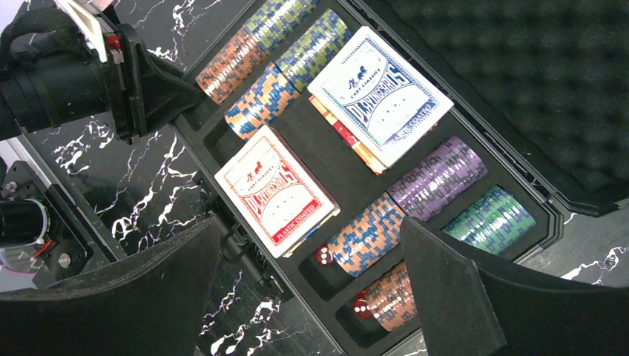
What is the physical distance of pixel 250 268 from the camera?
36.4cm

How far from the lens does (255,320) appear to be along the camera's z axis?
36.0cm

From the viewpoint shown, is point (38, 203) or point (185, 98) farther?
point (38, 203)

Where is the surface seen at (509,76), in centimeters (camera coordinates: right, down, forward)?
(14.1, -7.7, 23.2)

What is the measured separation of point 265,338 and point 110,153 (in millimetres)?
316

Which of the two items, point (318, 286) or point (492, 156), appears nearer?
point (492, 156)

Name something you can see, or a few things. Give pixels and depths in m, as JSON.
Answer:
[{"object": "blue deck", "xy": [380, 93], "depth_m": 0.242}, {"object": "red deck", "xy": [276, 189], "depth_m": 0.260}]

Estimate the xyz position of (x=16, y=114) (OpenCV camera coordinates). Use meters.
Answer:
(-0.203, -0.045, 0.216)

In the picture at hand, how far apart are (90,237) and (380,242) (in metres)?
0.40

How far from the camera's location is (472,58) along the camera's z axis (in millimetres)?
243

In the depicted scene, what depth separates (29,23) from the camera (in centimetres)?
21.9

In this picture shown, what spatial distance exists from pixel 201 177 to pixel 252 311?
166mm

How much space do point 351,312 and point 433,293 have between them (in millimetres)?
189

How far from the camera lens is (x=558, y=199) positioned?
0.758 feet

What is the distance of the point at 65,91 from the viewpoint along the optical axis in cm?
22.9

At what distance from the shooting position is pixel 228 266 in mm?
372

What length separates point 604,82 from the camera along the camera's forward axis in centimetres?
20.4

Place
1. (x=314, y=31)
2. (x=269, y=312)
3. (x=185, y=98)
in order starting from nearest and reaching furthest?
(x=314, y=31), (x=185, y=98), (x=269, y=312)
